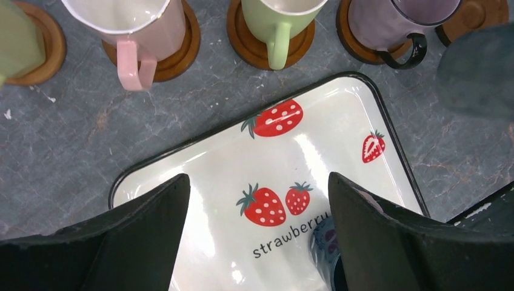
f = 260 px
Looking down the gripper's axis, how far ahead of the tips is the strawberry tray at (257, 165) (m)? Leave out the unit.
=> 0.110
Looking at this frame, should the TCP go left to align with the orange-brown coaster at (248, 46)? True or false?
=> True.
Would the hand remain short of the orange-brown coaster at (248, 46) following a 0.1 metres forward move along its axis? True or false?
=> True.
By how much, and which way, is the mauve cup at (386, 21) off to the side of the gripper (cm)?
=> right 13.4
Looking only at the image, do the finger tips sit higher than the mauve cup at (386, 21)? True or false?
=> False.
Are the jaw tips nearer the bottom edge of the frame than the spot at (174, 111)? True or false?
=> True.
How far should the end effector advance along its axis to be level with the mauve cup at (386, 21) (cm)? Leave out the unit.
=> 19.1
